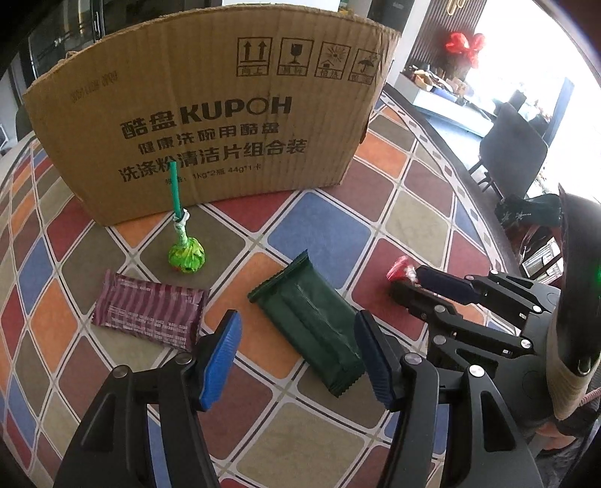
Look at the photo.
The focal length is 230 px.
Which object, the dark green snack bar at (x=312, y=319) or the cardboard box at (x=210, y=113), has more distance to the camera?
dark green snack bar
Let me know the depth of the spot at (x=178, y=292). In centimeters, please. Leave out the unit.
14.2
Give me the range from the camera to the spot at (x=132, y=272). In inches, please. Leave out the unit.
5.8
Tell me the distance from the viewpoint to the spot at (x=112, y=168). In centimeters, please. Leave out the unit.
10.8
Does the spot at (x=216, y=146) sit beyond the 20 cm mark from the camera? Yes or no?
no
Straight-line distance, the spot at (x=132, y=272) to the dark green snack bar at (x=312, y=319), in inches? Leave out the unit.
5.5
